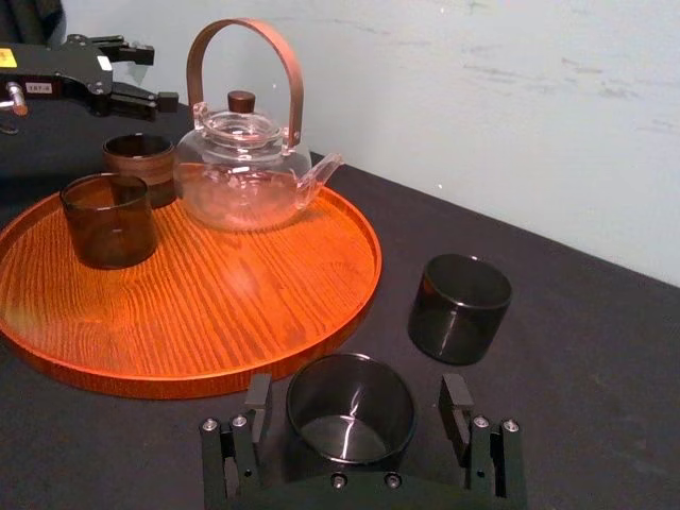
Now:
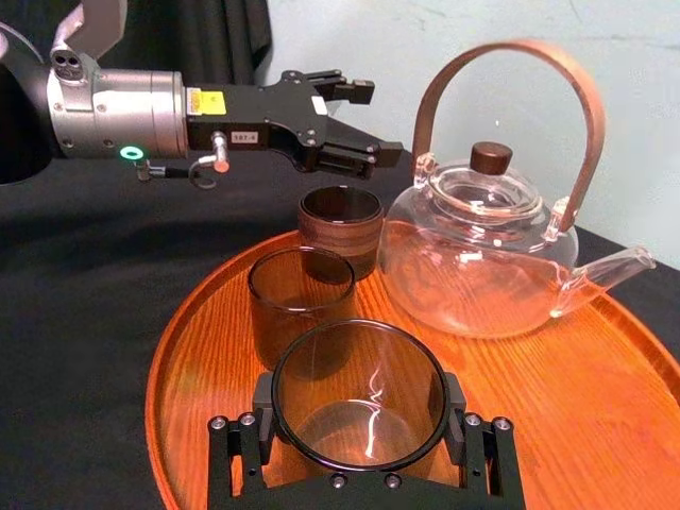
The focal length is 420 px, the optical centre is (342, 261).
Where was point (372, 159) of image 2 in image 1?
[153, 104]
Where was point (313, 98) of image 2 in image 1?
[99, 57]
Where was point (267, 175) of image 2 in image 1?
[71, 136]
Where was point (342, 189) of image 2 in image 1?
[138, 136]
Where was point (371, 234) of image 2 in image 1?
[165, 166]
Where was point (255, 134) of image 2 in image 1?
[49, 85]
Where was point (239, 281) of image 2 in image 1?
[56, 216]
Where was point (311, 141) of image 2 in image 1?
[100, 90]
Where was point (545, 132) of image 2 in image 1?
[307, 91]
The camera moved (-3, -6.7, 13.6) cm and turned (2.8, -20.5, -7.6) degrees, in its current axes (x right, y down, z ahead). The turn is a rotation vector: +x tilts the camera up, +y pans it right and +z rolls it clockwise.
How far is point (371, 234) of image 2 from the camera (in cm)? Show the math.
In image 1: (165, 166)
Lens distortion: small
Corrected for the turn = (165, 166) rotated by (-2.8, 20.5, 7.6) degrees = (337, 182)
Parallax in y = 182 - 234 = -52 px
Pixels from centre = 182 - 261 = -79 px
Depth = (focal length * move down - pixels from centre * move ahead) / parallax = (420 * (-6.7) - (-79) * 13.6) / (-52) = (-2814 - (-1074.4)) / (-52) = -1739.6 / (-52) = 33.5 cm
